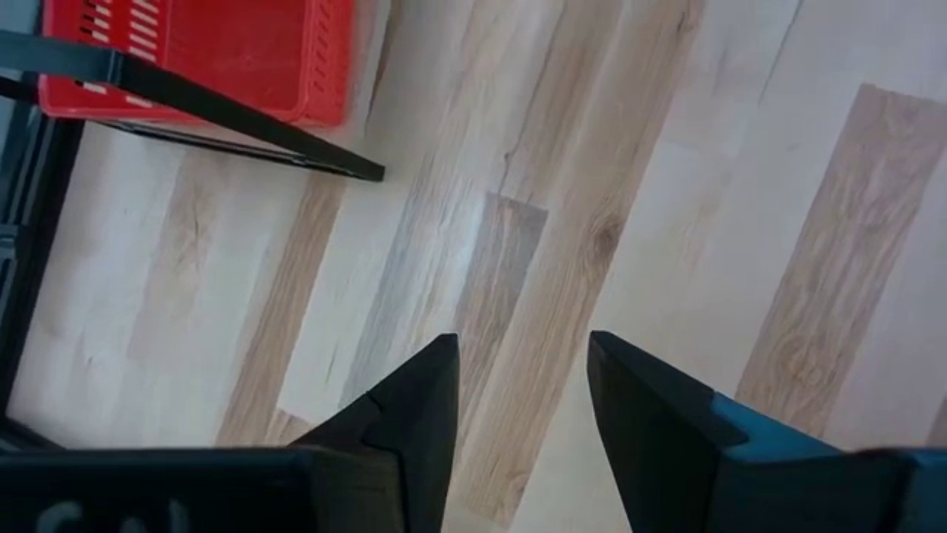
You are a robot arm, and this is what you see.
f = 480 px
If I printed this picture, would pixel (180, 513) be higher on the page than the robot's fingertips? No.
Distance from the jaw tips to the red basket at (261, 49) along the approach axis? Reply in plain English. Around 0.247 m to go.
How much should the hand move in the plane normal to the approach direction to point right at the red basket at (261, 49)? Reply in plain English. The gripper should go 0.154 m to the left and 0.086 m up.
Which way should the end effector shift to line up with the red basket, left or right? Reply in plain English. From what I can see, left.
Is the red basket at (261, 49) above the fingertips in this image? Yes.
